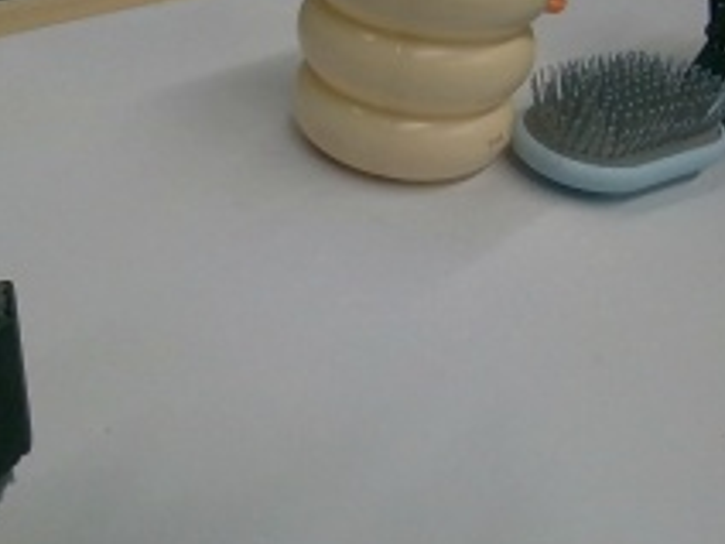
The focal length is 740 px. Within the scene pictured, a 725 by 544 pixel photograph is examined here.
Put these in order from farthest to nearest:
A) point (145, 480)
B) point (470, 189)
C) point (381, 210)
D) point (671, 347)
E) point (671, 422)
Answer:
1. point (470, 189)
2. point (381, 210)
3. point (671, 347)
4. point (671, 422)
5. point (145, 480)

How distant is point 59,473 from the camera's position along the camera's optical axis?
0.196 meters

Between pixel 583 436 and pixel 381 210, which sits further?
pixel 381 210

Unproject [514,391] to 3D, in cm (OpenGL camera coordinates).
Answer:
(4.9, -3.9, -24.6)

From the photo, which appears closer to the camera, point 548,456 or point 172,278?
point 548,456

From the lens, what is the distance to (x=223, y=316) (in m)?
0.250

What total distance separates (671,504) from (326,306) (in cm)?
12.4

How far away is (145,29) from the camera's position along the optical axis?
0.410 meters

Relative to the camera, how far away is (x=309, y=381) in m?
0.235

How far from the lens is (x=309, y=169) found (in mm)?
327

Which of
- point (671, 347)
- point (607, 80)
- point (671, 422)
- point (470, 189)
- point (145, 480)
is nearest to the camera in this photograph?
point (145, 480)

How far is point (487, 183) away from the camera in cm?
33.9

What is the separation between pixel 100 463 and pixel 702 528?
0.171 meters

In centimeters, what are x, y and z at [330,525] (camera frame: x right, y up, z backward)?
(-0.9, -6.7, -19.9)

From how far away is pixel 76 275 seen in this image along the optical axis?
0.254 metres

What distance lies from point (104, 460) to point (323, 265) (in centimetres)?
11.0

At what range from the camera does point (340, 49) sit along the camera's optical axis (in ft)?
0.959

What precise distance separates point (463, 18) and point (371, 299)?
10.9 cm

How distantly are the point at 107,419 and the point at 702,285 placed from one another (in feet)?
0.765

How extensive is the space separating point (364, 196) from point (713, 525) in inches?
6.87

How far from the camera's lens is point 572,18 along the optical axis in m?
0.515

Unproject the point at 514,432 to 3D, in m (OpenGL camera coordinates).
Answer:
(0.046, -0.049, -0.232)

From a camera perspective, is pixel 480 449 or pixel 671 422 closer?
pixel 480 449
